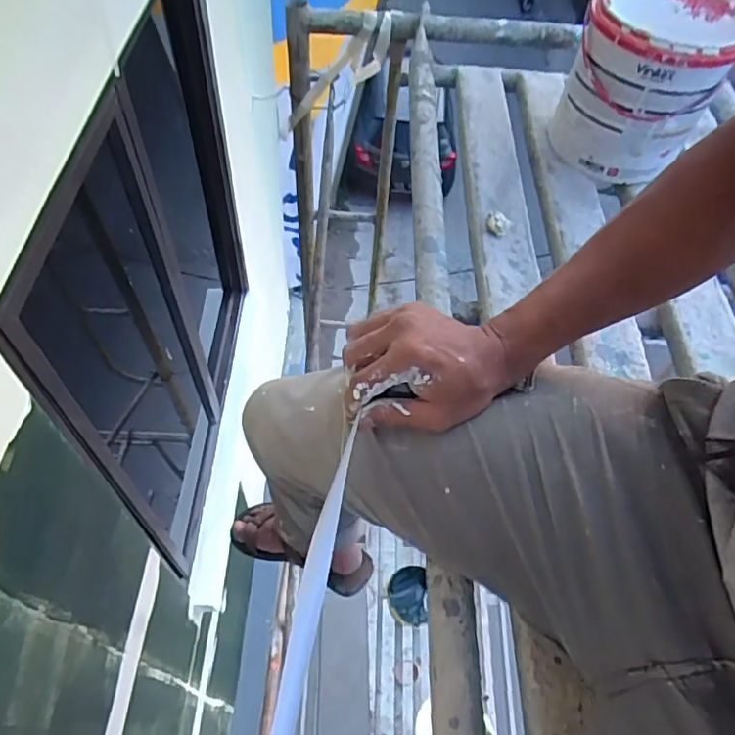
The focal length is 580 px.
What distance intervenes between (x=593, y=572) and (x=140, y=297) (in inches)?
66.97

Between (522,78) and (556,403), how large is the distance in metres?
0.70

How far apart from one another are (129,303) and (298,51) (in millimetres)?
1077

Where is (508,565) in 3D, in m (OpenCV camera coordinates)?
(0.105, 0.147, 0.441)

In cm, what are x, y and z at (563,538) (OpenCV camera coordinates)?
(13.0, 11.4, 39.5)

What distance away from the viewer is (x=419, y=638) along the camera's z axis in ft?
7.24

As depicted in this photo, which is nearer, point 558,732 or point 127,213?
point 558,732

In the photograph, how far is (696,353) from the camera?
2.137 feet

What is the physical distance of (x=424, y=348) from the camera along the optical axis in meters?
0.43

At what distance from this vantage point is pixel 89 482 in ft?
2.81

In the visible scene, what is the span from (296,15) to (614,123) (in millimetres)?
561

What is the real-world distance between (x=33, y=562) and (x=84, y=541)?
134 mm

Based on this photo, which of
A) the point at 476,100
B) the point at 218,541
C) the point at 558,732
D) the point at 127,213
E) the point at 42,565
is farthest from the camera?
the point at 218,541

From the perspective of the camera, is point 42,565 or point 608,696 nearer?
point 608,696

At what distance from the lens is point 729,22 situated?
741mm

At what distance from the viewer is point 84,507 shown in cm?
83.6

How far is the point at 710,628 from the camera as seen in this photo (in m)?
0.36

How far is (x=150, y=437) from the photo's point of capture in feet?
8.74

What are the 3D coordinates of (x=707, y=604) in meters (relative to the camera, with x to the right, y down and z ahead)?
(0.205, 0.143, 0.363)

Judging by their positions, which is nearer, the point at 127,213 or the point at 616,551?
the point at 616,551

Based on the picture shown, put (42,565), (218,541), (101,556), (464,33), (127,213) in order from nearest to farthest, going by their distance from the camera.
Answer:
(42,565) → (101,556) → (464,33) → (127,213) → (218,541)

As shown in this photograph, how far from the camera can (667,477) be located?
0.40 m

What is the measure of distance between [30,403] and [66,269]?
1.15m
